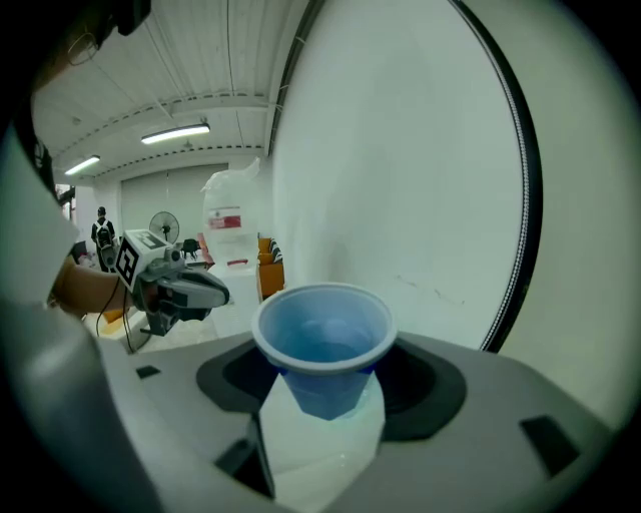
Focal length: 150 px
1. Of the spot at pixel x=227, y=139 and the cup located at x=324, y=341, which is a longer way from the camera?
the spot at pixel x=227, y=139
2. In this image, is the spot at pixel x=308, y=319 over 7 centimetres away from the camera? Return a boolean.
true
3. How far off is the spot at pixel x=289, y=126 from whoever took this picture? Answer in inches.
42.1 inches
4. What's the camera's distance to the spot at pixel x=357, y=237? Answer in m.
0.342 metres
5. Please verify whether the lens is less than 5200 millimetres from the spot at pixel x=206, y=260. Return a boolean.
true
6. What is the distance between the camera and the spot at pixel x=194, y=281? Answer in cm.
20.3 centimetres
